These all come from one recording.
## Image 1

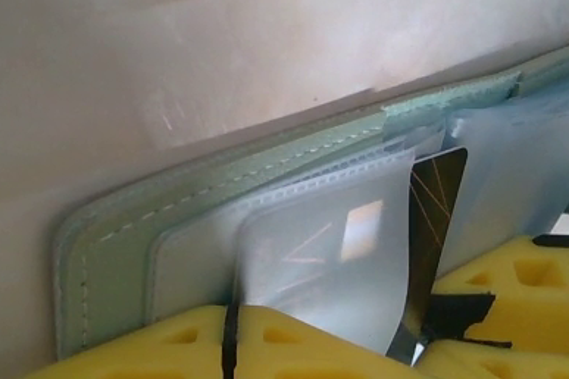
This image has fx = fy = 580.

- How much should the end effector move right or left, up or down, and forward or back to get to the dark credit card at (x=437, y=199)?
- right 4 centimeters; up 1 centimeter; forward 2 centimeters
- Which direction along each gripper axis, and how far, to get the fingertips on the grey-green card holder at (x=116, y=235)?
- left 1 centimeter; up 3 centimeters; back 1 centimeter
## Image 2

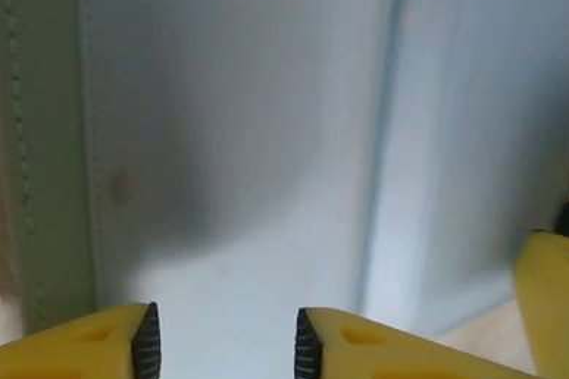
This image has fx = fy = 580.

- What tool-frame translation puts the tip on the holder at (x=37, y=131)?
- left 3 centimeters; up 3 centimeters; forward 1 centimeter
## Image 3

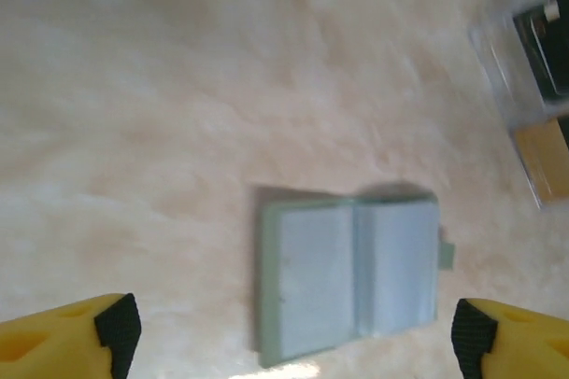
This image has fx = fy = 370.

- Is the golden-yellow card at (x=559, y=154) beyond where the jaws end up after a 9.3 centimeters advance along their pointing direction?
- yes
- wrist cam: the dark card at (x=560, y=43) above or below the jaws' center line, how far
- up 4 centimeters
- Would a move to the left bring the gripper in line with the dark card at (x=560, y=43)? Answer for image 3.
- no
